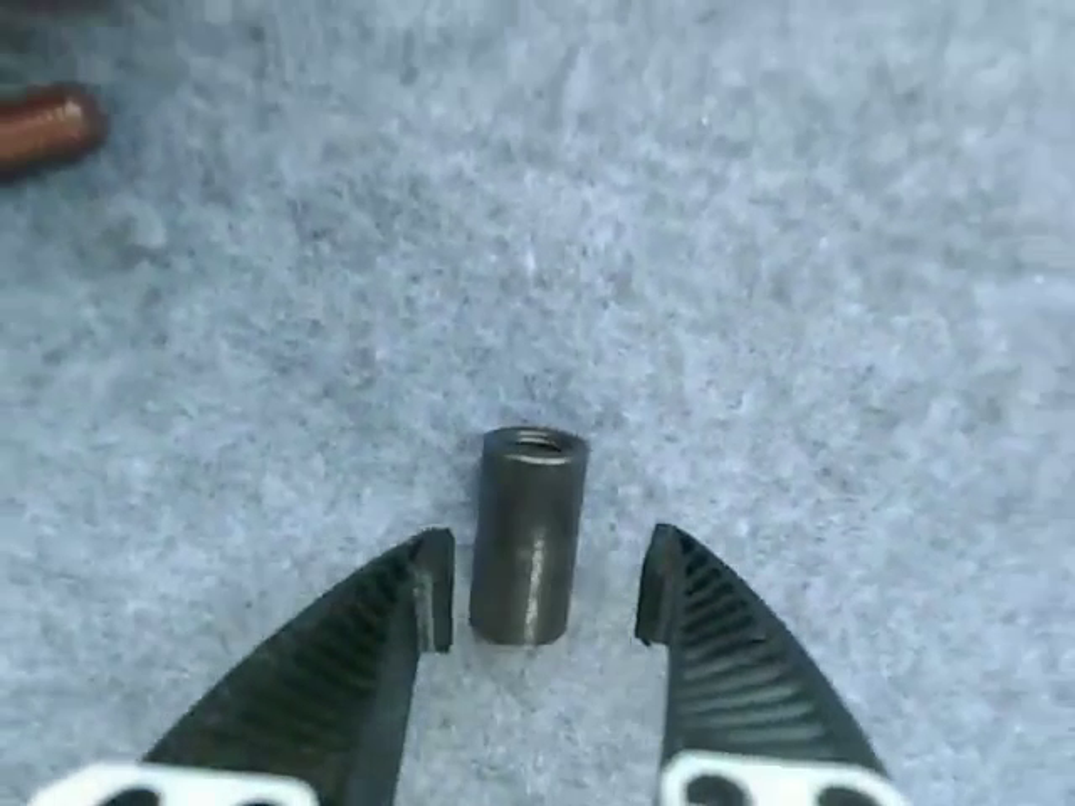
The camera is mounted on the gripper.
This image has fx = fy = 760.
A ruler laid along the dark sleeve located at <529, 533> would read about 3.5 centimeters.
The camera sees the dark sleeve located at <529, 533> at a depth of 11.6 centimeters.
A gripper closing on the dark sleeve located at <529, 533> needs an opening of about 1.6 centimeters.
